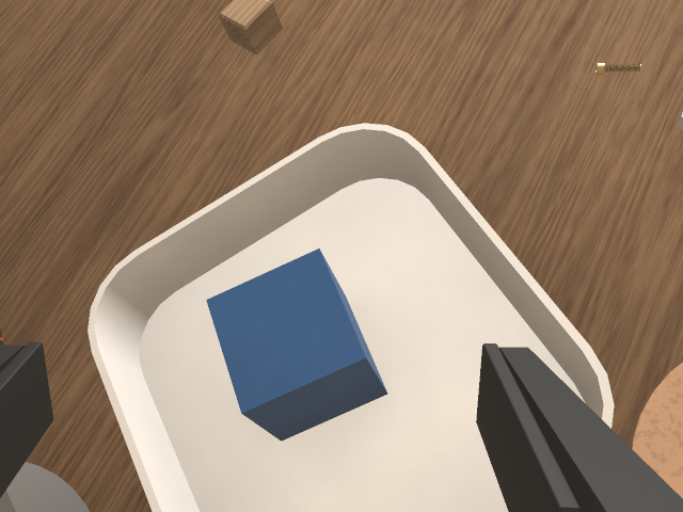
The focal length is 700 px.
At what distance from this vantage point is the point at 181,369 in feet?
0.883

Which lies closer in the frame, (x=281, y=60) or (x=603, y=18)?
(x=603, y=18)

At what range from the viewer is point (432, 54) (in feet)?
1.030

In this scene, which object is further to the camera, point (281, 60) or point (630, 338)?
point (281, 60)

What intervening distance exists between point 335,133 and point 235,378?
0.099 metres

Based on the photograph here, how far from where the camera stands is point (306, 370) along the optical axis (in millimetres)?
213

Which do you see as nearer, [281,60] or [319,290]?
[319,290]

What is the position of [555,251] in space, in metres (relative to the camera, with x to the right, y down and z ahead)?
(0.079, -0.002, 0.261)

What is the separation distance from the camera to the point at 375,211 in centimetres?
28.1

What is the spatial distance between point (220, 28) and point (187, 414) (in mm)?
198

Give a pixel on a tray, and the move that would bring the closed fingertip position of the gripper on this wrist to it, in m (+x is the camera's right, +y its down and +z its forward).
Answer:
[402, 308], offset (0.035, 0.000, 0.155)

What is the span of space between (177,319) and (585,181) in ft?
0.555

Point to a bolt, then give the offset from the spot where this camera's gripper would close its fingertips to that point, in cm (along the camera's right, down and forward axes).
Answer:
[618, 68], offset (12.4, -9.5, 18.0)

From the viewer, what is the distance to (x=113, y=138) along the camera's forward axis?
1.100 feet

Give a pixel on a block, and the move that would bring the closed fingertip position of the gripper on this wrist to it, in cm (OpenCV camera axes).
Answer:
(294, 348), offset (-0.3, 1.0, 11.1)

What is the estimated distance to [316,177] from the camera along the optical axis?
27.5 cm

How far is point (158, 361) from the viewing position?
0.273 metres

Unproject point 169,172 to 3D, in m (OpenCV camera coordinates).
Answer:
(-0.080, -0.039, 0.318)

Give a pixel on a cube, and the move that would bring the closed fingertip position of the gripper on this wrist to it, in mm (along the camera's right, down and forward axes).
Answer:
(251, 24), offset (-30, -127, 217)

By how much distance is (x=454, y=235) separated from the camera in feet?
0.883

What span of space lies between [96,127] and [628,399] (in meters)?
0.266
